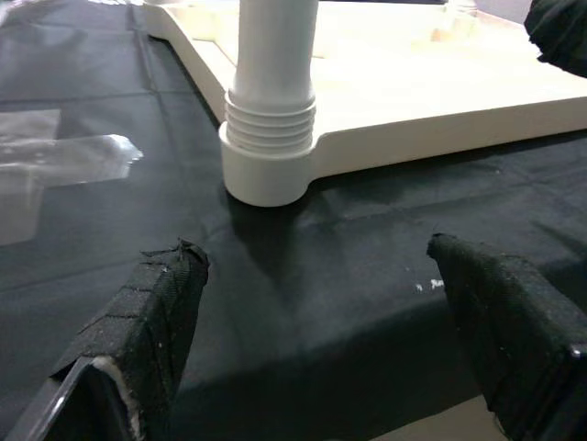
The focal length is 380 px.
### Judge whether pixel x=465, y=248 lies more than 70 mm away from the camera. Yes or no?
yes

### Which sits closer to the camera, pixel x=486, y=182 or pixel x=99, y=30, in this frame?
Pixel x=486, y=182 is the nearer one.

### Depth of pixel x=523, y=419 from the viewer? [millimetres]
It's about 66 mm away.

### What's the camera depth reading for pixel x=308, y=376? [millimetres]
I'd say 159 mm.

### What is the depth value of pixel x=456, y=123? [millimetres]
Pixel x=456, y=123 sits about 267 mm away.

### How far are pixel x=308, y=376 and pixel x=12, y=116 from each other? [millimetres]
Close to 286 mm.

